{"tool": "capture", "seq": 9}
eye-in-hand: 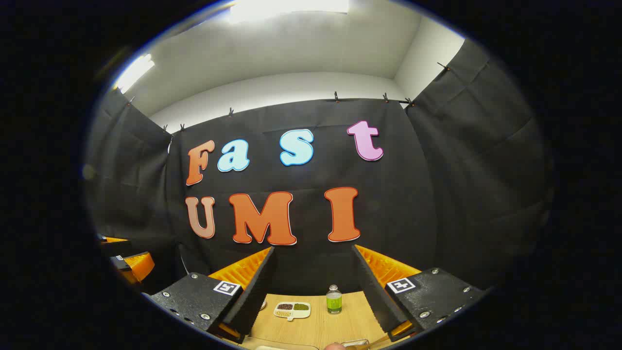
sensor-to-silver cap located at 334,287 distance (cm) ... 42.4
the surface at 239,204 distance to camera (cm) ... 74.2
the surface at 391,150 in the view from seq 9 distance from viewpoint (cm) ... 77.5
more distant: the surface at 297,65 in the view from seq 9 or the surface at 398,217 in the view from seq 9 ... surface at 297,65 in the view from seq 9
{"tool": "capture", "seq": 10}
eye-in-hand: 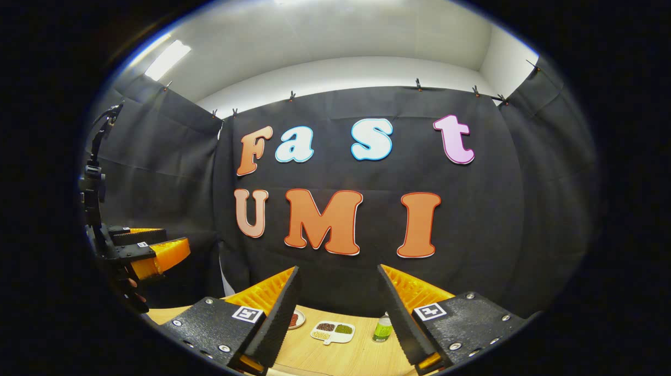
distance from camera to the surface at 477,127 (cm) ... 57.8
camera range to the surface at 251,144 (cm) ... 87.4
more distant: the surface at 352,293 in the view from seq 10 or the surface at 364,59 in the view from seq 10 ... surface at 364,59 in the view from seq 10
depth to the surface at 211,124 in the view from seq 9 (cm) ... 83.4
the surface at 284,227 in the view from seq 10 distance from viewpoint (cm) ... 78.9
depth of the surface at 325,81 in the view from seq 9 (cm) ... 161.4
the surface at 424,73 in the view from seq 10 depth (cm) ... 113.5
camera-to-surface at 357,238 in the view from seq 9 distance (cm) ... 67.7
